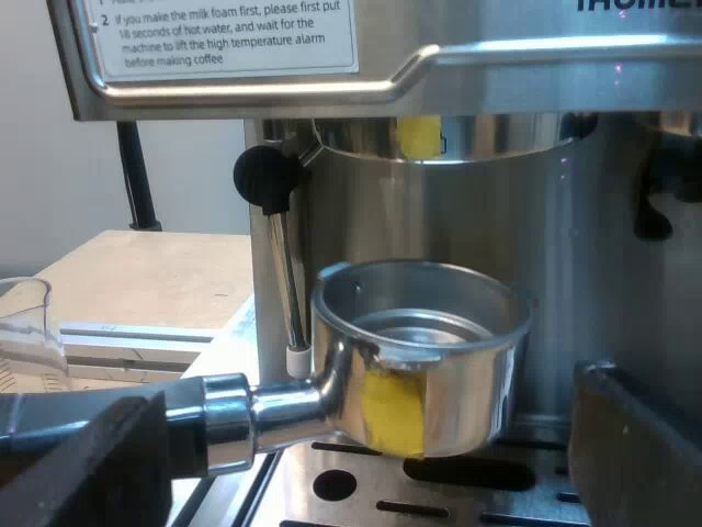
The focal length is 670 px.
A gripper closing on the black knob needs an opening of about 28 millimeters.
